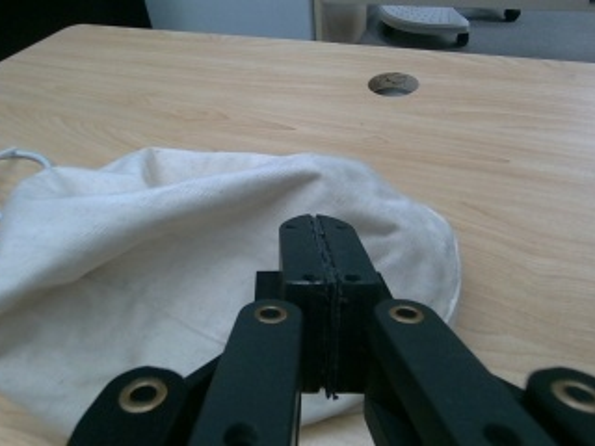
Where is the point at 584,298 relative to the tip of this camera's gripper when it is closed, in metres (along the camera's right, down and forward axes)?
(0.153, 0.035, 0.114)

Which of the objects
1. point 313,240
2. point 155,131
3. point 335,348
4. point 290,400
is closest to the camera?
point 290,400

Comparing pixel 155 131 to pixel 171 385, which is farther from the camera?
pixel 155 131

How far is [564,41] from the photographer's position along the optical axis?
1751mm

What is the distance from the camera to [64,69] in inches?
20.29

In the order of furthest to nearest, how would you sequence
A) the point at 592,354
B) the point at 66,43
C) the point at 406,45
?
the point at 406,45 → the point at 66,43 → the point at 592,354

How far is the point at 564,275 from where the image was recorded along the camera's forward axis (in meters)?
0.237

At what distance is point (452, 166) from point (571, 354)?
0.154m

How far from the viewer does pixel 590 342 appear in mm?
209

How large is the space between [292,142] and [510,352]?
0.228 meters

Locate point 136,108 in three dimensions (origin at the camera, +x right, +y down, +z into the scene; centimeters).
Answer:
(-17.2, -12.2, 42.2)

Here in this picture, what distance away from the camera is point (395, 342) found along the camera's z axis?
6.4cm

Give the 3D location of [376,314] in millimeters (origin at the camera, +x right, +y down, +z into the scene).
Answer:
(14, 16, 71)

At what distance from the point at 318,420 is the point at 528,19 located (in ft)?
7.564

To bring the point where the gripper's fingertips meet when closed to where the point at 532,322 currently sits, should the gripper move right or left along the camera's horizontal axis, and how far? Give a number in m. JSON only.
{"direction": "right", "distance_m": 0.121}

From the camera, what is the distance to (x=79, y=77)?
49.5cm

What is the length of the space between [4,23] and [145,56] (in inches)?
34.34

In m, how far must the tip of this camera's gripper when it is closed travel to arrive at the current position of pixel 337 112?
0.293

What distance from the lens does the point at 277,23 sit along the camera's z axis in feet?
4.844

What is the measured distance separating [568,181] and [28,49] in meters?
0.705

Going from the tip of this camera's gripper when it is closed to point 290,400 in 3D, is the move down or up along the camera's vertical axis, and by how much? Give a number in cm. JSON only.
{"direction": "down", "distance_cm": 1.6}

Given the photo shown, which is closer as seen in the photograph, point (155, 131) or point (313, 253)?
point (313, 253)

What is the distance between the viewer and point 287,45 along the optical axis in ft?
1.657

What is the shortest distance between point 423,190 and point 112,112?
32.8cm

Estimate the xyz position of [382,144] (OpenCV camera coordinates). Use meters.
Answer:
(0.070, -0.066, 0.341)

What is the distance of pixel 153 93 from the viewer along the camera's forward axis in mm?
443

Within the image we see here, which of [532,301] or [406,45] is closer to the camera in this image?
[532,301]
